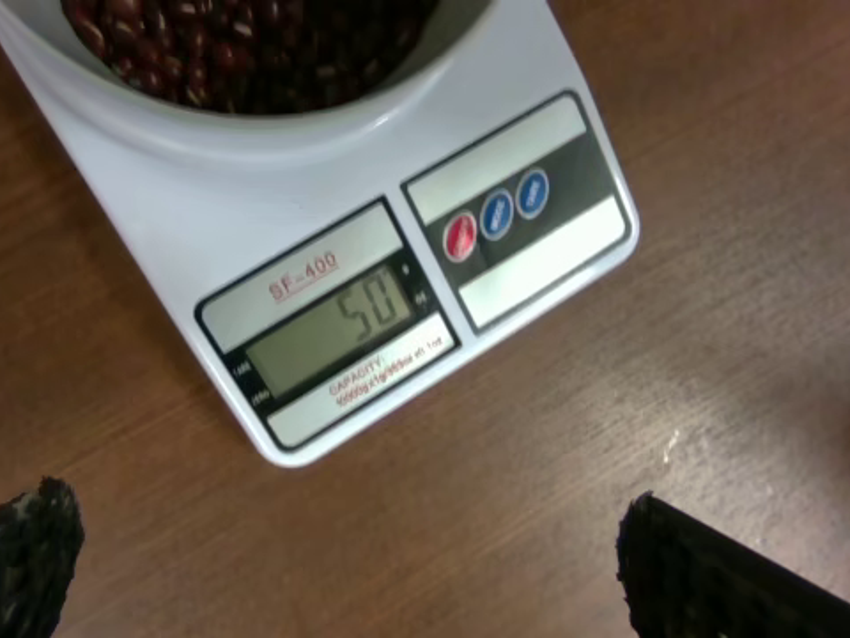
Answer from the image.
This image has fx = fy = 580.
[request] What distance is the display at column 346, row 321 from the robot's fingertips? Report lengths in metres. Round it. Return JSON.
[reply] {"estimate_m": 0.09}
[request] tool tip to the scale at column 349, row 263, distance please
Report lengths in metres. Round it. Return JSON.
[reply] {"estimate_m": 0.10}
